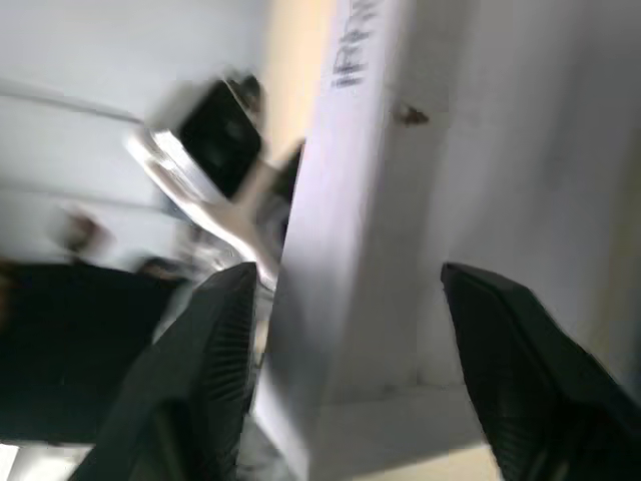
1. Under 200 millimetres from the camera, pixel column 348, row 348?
Yes
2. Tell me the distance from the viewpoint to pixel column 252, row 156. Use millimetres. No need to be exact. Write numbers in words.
One hundred ninety-one millimetres
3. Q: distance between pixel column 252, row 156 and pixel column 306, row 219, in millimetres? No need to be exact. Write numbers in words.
One hundred five millimetres
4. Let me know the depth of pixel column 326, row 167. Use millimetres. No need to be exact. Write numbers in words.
Ninety-four millimetres
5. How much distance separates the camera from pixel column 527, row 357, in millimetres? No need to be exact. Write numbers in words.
Sixty-three millimetres
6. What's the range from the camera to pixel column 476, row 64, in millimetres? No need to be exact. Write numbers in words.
Ninety-seven millimetres
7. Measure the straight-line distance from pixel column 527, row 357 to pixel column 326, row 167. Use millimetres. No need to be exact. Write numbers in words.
Fifty-seven millimetres
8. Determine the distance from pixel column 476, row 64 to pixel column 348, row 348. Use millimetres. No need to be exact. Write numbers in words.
Seventy-five millimetres
